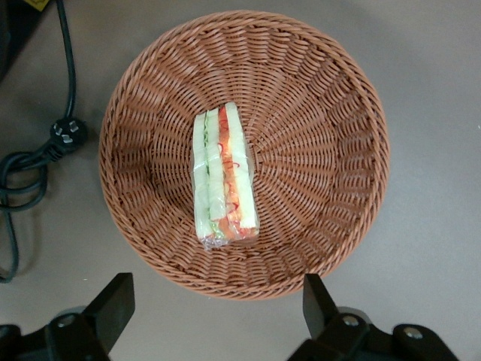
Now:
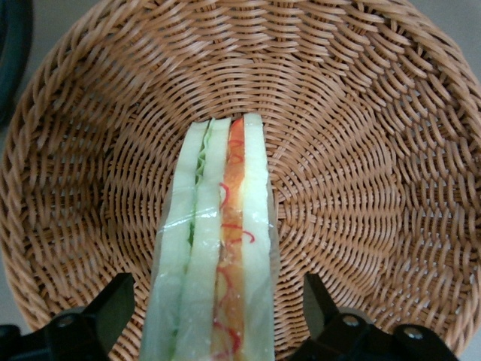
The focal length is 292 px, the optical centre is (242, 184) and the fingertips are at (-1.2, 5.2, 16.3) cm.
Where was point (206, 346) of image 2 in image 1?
[223, 210]
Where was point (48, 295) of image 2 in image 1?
[137, 228]
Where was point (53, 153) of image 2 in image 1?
[123, 148]
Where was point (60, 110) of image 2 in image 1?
[123, 124]
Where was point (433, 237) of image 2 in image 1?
[354, 154]
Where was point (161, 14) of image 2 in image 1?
[167, 58]
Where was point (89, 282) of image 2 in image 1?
[155, 222]
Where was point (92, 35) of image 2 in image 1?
[133, 80]
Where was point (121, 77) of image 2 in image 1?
[150, 97]
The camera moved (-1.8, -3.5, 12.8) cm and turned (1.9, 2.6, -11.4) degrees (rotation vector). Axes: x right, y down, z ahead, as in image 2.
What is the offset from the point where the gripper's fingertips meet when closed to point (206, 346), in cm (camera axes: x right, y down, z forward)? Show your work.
In image 1: (223, 210)
Lens distortion: small
Corrected for the turn = (223, 210) rotated by (-1.9, -2.6, 11.4) degrees = (204, 214)
Shift in y = 214 - 346 = -132 px
Pixels from centre = 214 - 184 = 30 px
Depth = (focal length × move down - pixels from centre × move ahead) / shift = (292 × (-3.5) - 30 × 12.8) / (-132) = (-1022 - 384) / (-132) = -1406 / (-132) = 10.7 cm
Right of the camera = (x - centre x) × depth / focal length = (206 - 242) × 10.7 / 292 = -1.3 cm
Down from the camera = (y - centre y) × depth / focal length = (346 - 184) × 10.7 / 292 = 5.9 cm
From the fingertips = (right, down, depth) - fingertips = (-1.3, 5.9, 10.7) - (-1.2, 5.2, 16.3) = (-0.1, 0.7, -5.6) cm
If I closed now, would that point be between the fingertips? no
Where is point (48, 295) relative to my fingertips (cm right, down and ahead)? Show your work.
In image 1: (137, 228)
Lens distortion: small
Corrected for the turn = (137, 228) rotated by (-1.9, -2.6, 11.4) degrees = (114, 215)
Shift in y = 215 - 295 = -80 px
Pixels from centre = 215 - 184 = 31 px
Depth = (focal length × move down - pixels from centre × move ahead) / shift = (292 × (-3.5) - 31 × 12.8) / (-80) = (-1022 - 396.8) / (-80) = -1418.8 / (-80) = 17.7 cm
Right of the camera = (x - centre x) × depth / focal length = (48 - 242) × 17.7 / 292 = -11.8 cm
Down from the camera = (y - centre y) × depth / focal length = (295 - 184) × 17.7 / 292 = 6.7 cm
From the fingertips = (right, down, depth) - fingertips = (-11.8, 6.7, 17.7) - (-1.2, 5.2, 16.3) = (-10.6, 1.5, 1.4) cm
If I closed now, would that point be between the fingertips? no
